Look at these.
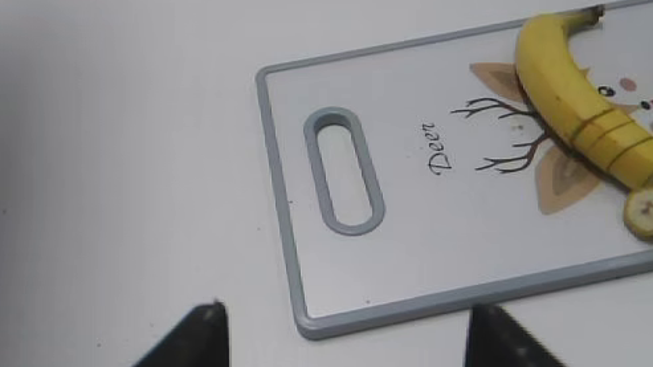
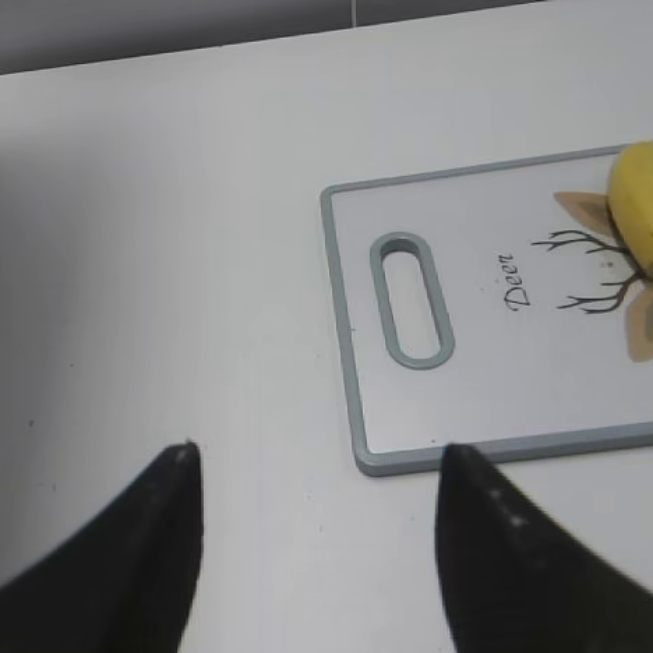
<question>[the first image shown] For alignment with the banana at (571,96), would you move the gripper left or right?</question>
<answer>right</answer>
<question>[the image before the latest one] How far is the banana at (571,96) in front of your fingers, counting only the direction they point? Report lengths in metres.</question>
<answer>0.300 m</answer>
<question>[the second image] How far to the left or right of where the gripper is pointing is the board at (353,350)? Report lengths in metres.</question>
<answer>right 0.023 m</answer>
